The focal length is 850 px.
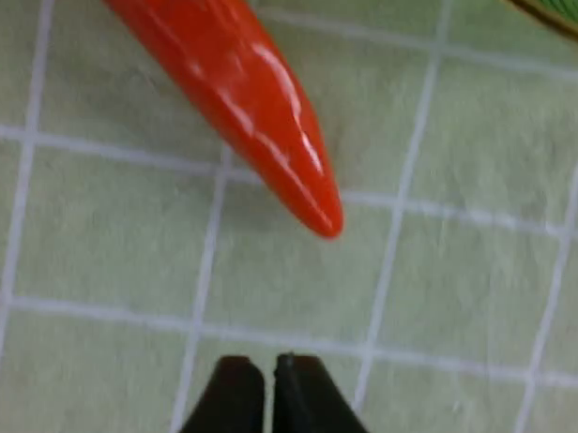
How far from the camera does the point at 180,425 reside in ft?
0.73

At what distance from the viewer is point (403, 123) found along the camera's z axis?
22.1 cm

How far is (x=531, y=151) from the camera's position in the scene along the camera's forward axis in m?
0.23

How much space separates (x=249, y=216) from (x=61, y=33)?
0.211ft

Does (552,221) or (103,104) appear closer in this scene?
(103,104)

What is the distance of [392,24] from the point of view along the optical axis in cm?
21.7

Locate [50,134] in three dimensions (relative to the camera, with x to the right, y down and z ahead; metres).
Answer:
(-0.058, -0.020, 0.204)

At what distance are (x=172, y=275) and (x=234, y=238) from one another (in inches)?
0.72

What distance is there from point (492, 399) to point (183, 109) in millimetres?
118

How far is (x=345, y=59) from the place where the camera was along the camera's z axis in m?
0.22

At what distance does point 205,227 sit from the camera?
0.21 m

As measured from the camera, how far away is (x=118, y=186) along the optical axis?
0.686 ft

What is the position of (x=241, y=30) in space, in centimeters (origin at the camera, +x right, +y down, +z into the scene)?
(-1.0, -4.1, 18.5)

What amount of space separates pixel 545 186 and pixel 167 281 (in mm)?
105

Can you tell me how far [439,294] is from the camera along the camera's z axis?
232mm

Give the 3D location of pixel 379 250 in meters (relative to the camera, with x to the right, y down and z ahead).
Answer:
(0.024, 0.009, 0.226)

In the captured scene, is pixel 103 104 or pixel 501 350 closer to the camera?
pixel 103 104

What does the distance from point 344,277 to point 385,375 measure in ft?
0.10

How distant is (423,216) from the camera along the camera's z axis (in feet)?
0.74

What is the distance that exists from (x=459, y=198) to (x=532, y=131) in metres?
0.03
